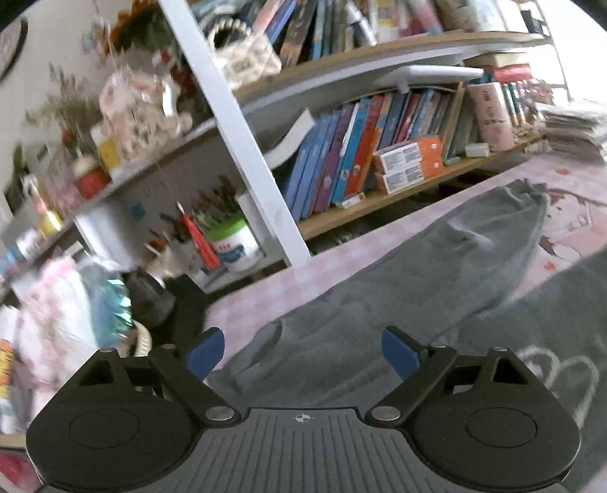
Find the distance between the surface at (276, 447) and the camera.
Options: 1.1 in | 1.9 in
1.9 in
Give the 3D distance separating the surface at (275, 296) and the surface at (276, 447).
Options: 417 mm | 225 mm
417 mm
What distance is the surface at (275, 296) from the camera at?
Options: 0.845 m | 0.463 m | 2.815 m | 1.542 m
0.463 m
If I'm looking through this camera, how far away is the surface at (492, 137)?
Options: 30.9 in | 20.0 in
20.0 in
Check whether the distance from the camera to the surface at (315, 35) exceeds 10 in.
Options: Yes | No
Yes
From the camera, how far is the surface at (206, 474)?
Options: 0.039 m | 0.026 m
0.039 m
